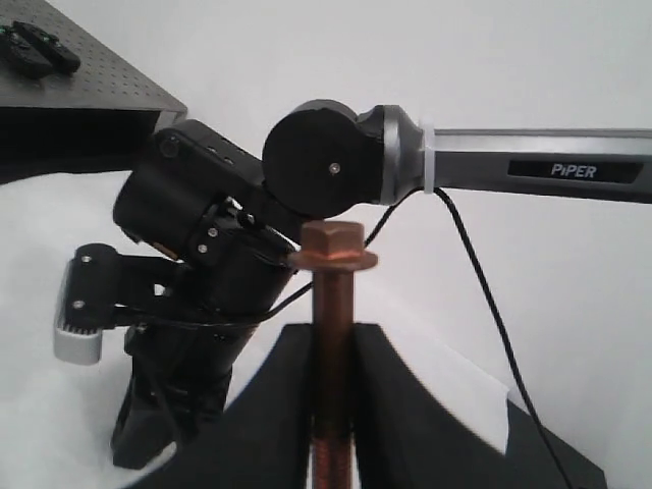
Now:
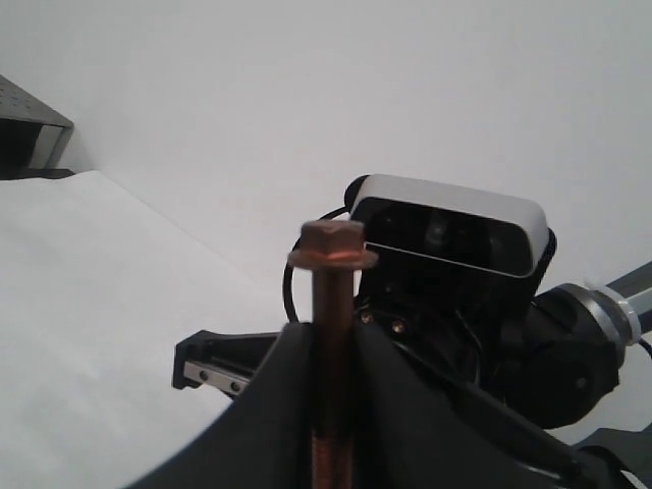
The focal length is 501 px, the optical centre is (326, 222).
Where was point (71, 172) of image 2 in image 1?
hidden
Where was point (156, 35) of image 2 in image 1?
[265, 23]
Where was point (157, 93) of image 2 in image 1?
[264, 81]
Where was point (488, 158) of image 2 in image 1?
hidden
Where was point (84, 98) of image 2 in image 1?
[196, 84]
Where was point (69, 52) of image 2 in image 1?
[184, 39]
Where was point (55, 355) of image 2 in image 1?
hidden
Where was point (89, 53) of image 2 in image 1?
[202, 40]
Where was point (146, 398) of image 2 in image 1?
hidden
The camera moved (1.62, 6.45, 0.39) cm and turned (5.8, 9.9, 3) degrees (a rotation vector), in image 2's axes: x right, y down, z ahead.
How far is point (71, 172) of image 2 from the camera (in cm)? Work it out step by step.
In image 1: hidden, so can't triangulate
Estimated depth: about 78.5 cm
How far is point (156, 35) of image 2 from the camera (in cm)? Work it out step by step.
In image 1: (265, 23)
Lens distortion: small
Without the rotation = (265, 23) rotated by (-5.8, -9.9, -3) degrees = (169, 79)
Shift in y = 79 - 35 = 44 px
Pixels from centre = 79 - 222 = -143 px
Depth = (focal length * move down - pixels from centre * move ahead) / shift = (501 * 6.45 - (-143) * 0.39) / 44 = (3231.45 - (-55.77)) / 44 = 3287.22 / 44 = 74.7 cm
